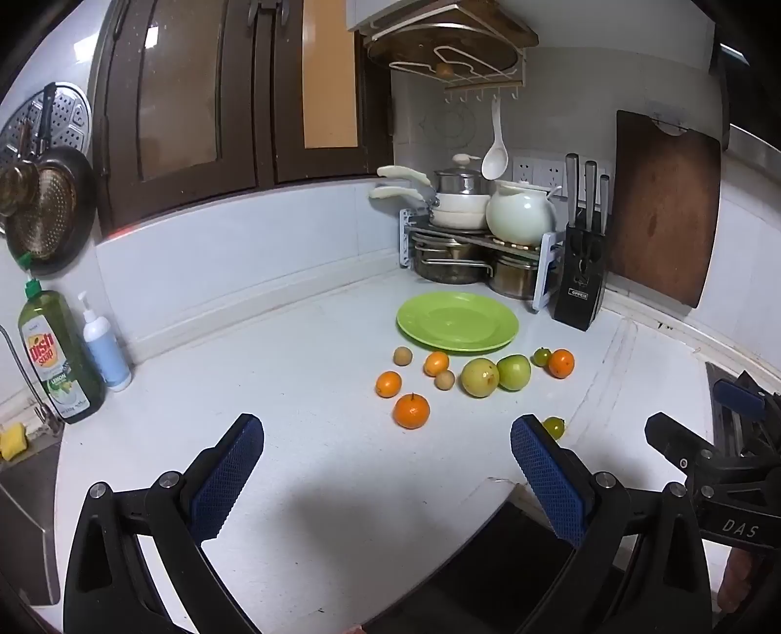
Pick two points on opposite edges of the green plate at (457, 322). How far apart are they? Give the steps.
True span ≈ 22.1 cm
Opposite edges: (396, 317), (518, 326)
Span in the image = √((518 - 396)² + (326 - 317)²) = 122 px
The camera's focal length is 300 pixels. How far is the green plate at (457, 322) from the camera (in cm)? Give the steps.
Distance from the camera = focal length · true span / span in the image = 300 · 22.1 / 122 = 54.3 cm
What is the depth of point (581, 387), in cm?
37.2
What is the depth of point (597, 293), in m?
0.472
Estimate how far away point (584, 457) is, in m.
0.268
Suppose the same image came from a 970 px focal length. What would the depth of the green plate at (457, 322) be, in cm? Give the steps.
Distance from the camera = focal length · true span / span in the image = 970 · 22.1 / 122 = 175.7 cm
